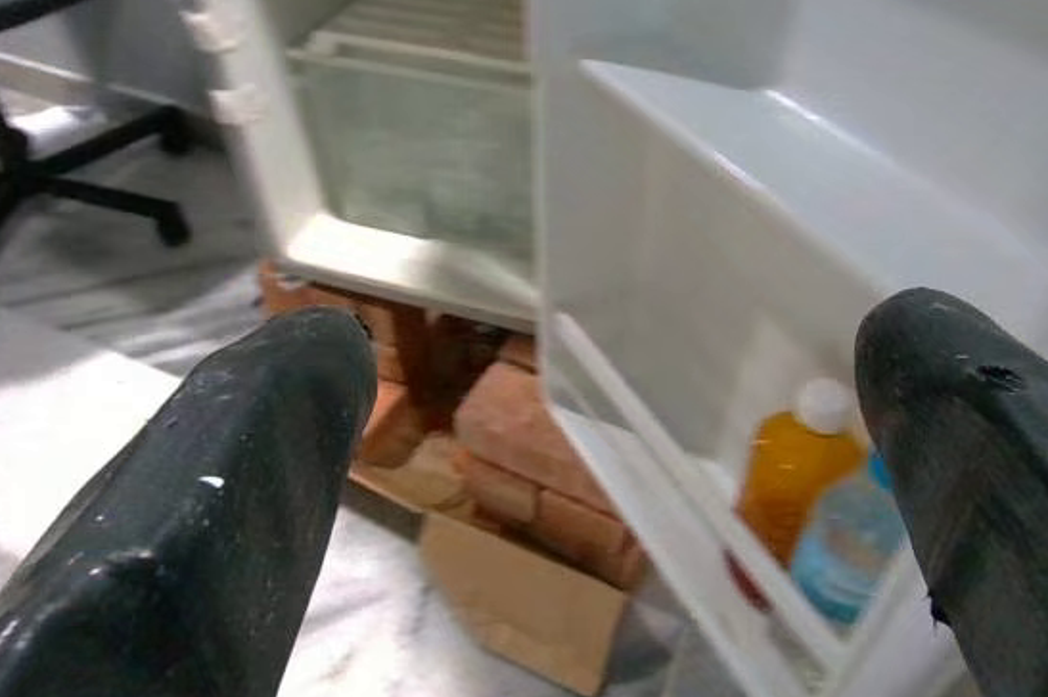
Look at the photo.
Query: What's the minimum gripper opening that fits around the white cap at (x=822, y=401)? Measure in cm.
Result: Somewhere near 2.8 centimeters.
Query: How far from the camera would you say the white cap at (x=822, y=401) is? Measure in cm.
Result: Maybe 42.9 centimeters.
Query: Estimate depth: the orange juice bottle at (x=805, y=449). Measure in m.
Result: Somewhere near 0.444 meters.
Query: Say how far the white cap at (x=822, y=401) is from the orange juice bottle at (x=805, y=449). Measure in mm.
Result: ~33 millimeters
